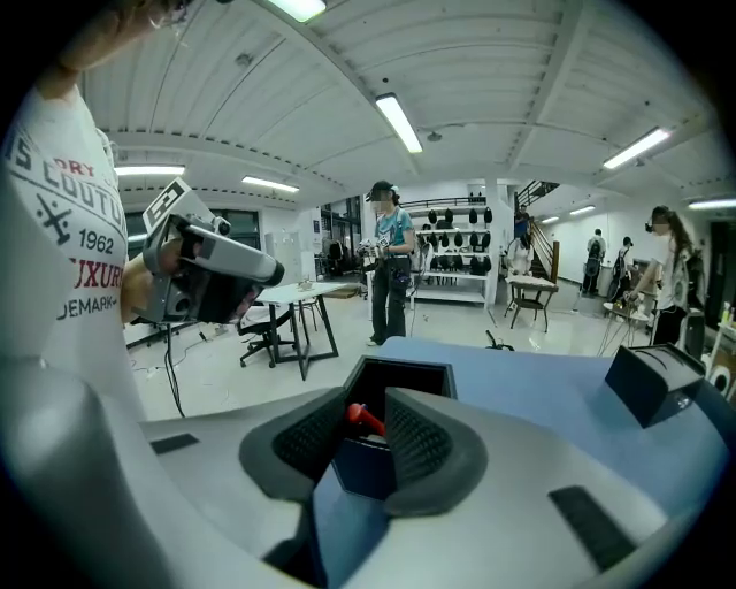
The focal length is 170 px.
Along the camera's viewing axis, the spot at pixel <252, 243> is 3.7 m out.
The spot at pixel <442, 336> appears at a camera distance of 2.1 m.
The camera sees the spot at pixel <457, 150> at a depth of 2.1 m.
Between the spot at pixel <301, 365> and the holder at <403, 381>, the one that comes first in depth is the holder at <403, 381>.
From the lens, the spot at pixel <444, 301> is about 3.4 m away.
